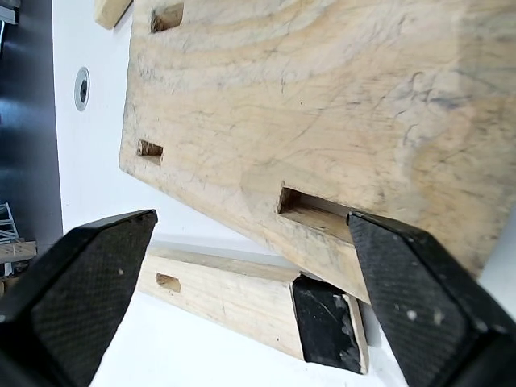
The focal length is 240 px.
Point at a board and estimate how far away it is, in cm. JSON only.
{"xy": [293, 312], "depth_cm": 11.9}
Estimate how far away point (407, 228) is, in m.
0.068
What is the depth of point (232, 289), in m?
0.141
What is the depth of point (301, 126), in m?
0.111
